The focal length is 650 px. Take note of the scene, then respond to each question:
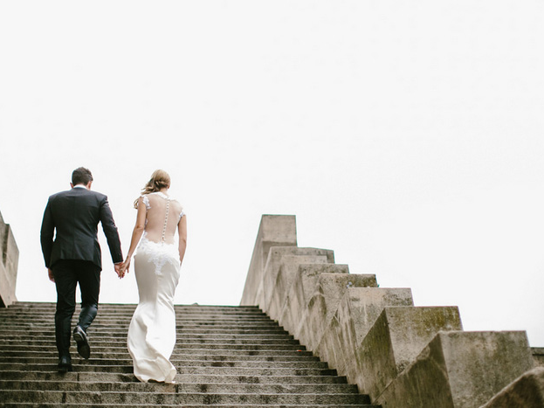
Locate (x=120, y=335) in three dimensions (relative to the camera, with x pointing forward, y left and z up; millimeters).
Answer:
(7481, 1739, -1510)

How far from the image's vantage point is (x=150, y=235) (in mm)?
5826

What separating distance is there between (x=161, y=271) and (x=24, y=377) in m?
1.38

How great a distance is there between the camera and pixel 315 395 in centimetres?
500

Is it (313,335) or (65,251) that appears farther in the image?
(313,335)

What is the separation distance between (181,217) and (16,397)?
2117mm

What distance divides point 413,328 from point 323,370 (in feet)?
5.35

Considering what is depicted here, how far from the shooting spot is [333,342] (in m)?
6.05

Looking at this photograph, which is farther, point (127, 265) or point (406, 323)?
point (127, 265)

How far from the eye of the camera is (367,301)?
555cm

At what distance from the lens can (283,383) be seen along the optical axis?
212 inches

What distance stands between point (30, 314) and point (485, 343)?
6.87m

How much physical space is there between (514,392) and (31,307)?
818cm

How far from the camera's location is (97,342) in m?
6.92

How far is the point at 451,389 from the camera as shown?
3.67 meters

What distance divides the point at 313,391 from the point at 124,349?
89.2 inches

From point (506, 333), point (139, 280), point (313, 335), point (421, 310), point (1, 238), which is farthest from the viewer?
point (1, 238)

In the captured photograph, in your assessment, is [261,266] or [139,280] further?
[261,266]

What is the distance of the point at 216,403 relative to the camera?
479cm

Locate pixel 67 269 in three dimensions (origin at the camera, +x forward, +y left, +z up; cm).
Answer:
(552, 172, -55)

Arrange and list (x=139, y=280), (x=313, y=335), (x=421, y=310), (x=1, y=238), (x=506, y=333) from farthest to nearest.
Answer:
(x=1, y=238)
(x=313, y=335)
(x=139, y=280)
(x=421, y=310)
(x=506, y=333)

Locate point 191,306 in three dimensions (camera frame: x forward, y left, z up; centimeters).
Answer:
(993, 122, -156)

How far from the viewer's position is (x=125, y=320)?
27.9 ft
